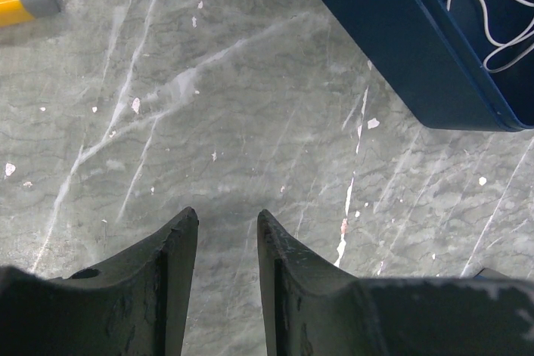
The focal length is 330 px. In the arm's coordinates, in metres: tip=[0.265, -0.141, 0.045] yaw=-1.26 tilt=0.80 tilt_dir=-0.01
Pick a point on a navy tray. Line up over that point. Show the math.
Navy tray: at (423, 44)
Where the gripper would land: (207, 198)
Gap right in the image ≈ 0.099 m
Gap up in the image ≈ 0.082 m
Image right, in the arm's axes = (cos(yaw), sin(yaw)) = (cos(-1.26), sin(-1.26)) = (0.306, -0.952)
Image up, in the arm's axes = (-sin(yaw), cos(yaw)) = (0.952, 0.306)
Move = gap right × image right + gap up × image up = 0.099 × (0.306, -0.952) + 0.082 × (0.952, 0.306) = (0.108, -0.069) m
Goal = tip + move = (0.265, -0.141) + (0.108, -0.069) = (0.373, -0.210) m
Length of the move = √(0.108² + (-0.069)²) = 0.128 m
Already lined up (within 0.02 m)? 0.128 ≥ 0.02, so no
